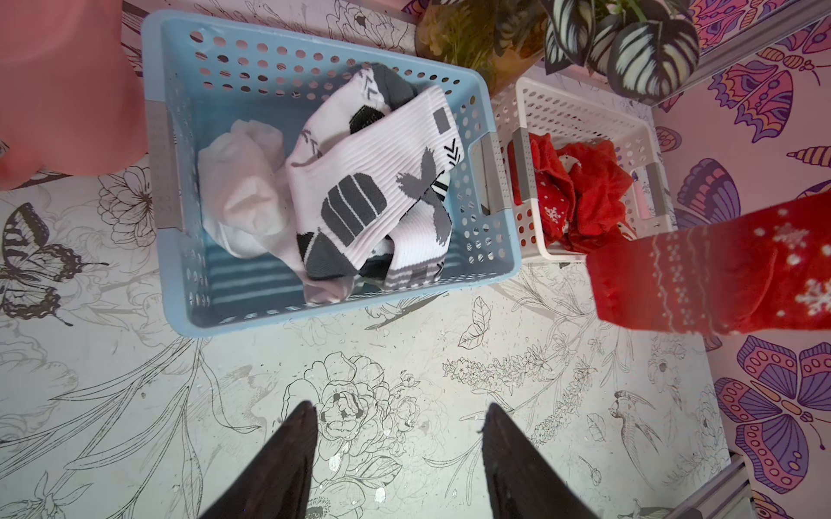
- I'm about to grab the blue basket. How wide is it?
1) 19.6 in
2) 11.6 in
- 2
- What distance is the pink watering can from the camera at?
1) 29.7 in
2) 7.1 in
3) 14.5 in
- 2
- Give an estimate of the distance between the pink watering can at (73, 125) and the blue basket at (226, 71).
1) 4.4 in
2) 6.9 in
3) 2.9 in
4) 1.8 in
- 1
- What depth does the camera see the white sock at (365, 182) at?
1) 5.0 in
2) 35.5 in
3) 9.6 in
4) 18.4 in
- 3
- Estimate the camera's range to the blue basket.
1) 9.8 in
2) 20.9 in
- 1
